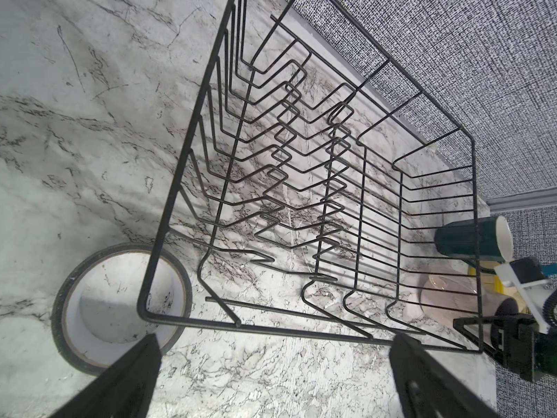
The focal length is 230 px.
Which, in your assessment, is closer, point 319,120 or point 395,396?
point 395,396

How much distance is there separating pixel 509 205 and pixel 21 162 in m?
1.08

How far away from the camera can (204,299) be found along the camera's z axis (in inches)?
9.86

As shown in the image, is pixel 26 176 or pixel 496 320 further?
pixel 496 320

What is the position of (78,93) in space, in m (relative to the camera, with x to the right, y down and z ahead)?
(-0.191, -0.103, 0.218)

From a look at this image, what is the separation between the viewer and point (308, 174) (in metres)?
0.36

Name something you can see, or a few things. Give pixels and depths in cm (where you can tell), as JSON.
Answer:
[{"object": "teal mug", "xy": [464, 239], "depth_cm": 47.7}, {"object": "black wire dish rack", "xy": [327, 181]}]

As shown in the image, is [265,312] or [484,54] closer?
[265,312]

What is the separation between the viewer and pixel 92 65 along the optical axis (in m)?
0.23

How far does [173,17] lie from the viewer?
0.920 ft

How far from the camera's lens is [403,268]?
0.45 metres

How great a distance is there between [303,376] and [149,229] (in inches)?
10.11

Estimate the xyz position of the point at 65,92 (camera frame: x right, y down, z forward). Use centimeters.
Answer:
(-19.8, -10.1, 21.2)

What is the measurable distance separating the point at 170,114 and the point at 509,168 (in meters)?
0.82

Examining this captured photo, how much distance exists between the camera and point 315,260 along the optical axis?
31.6 cm

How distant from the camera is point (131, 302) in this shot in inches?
8.46

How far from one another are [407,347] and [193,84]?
0.31m

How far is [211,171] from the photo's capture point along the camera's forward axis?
278mm
